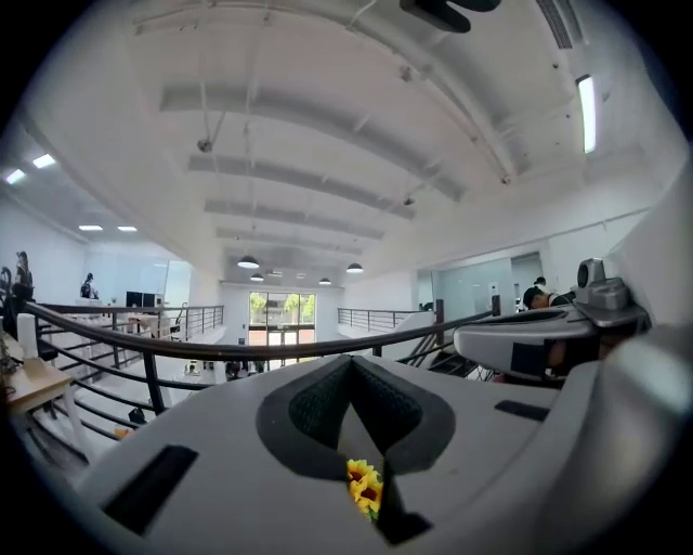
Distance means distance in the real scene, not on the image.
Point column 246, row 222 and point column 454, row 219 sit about 568 centimeters from each other.
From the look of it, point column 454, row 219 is 364 centimeters from the camera.
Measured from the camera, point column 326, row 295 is 756 centimeters away.
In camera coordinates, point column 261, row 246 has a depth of 563 centimeters.
